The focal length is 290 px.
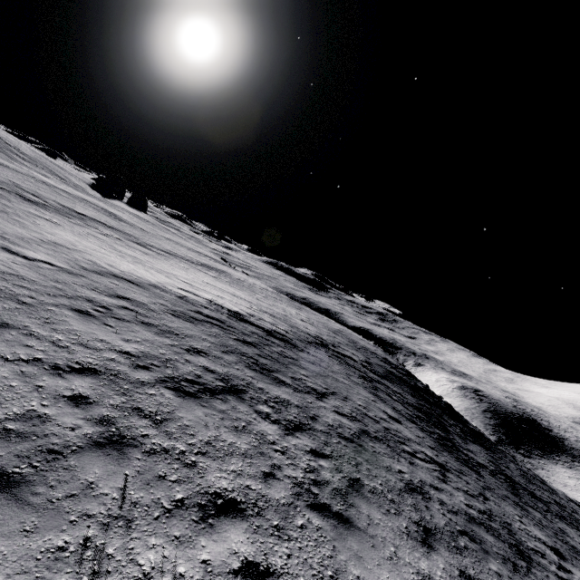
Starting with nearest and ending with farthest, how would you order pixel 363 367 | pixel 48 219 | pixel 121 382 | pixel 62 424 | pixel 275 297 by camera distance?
pixel 62 424 → pixel 121 382 → pixel 48 219 → pixel 363 367 → pixel 275 297

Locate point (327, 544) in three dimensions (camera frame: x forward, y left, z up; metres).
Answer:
(5.23, -0.68, -4.59)

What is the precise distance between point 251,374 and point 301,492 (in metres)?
4.98

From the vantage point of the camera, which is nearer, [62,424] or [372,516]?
[62,424]

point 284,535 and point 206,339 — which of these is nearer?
point 284,535

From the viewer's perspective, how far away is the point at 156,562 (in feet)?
11.9

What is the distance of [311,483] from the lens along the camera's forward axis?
6629mm

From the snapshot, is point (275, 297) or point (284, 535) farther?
point (275, 297)

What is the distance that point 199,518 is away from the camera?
175 inches

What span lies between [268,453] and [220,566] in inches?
115

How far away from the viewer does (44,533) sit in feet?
11.0

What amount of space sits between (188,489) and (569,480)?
90.9m

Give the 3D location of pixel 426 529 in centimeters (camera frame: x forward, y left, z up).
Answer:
(757, -356, -626)

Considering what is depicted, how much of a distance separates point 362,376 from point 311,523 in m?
16.4

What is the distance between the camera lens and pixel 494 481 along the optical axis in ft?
56.4

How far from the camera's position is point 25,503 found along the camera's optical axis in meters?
3.52

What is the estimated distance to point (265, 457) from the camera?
6.65 metres

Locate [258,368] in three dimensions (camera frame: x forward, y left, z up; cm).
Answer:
(1173, 127, -317)

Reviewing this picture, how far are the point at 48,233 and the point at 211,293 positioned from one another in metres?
9.66

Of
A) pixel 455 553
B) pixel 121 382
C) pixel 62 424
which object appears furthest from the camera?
pixel 455 553

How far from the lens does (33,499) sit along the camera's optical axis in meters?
3.60

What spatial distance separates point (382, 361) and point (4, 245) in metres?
32.1

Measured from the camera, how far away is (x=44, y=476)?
391cm
